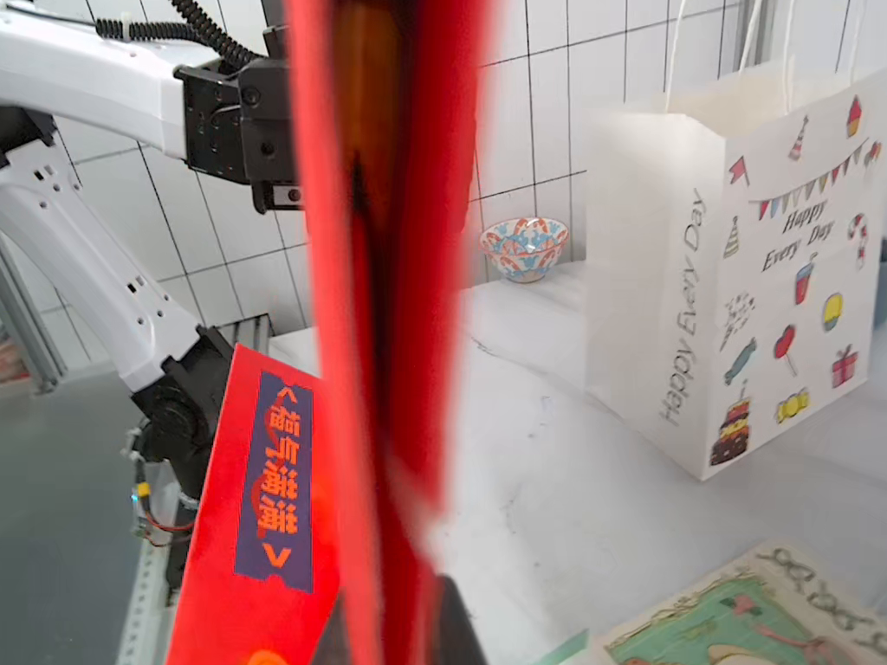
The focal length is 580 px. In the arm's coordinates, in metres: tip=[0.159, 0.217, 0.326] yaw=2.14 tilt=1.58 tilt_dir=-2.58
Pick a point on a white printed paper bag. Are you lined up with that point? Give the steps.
White printed paper bag: at (753, 285)
Going straight down, the gripper lands at: (396, 612)
Gap right in the image ~ 0.248 m
Gap up in the image ~ 0.321 m
Image right, in the arm's axes = (cos(yaw), sin(yaw)) = (cos(2.14), sin(2.14)) = (-0.539, 0.842)
Image up, in the arm's axes = (-sin(yaw), cos(yaw)) = (-0.842, -0.539)
Move = gap right * image right + gap up * image up = 0.248 * (-0.539, 0.842) + 0.321 * (-0.842, -0.539) = (-0.404, 0.036) m
Target = tip + move = (0.159, 0.217) + (-0.404, 0.036) = (-0.245, 0.253) m
Length of the move = sqrt((-0.404)**2 + 0.036**2) = 0.406 m
Lined up (within 0.02 m)? 0.406 >= 0.02, so no
